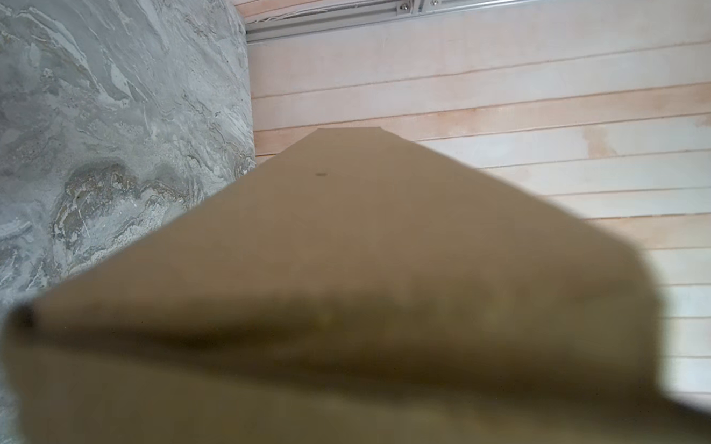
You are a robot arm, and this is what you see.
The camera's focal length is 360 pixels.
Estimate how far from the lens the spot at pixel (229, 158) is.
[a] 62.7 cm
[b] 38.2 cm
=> [a]
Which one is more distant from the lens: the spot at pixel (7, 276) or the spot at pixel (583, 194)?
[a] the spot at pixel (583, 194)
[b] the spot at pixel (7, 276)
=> [a]
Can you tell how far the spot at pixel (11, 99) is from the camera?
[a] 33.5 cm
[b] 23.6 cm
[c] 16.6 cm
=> [b]
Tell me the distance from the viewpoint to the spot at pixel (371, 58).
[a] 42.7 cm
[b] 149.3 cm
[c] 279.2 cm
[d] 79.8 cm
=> [d]
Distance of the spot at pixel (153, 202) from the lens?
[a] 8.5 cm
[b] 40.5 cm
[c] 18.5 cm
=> [b]
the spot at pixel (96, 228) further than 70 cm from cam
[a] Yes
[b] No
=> [b]
